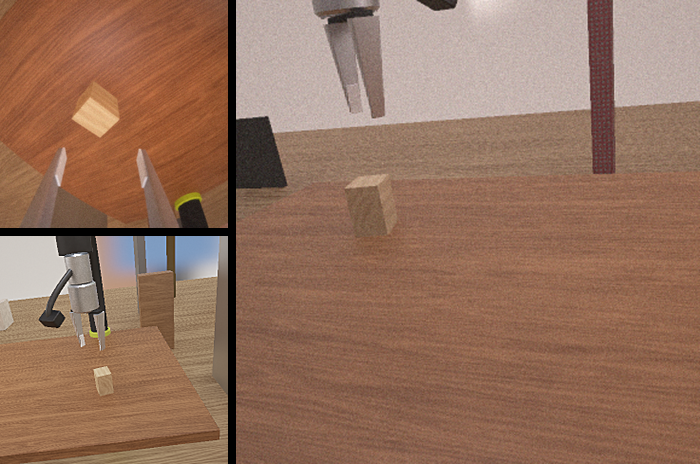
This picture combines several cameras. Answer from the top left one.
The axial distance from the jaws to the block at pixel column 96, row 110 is 73 millimetres.
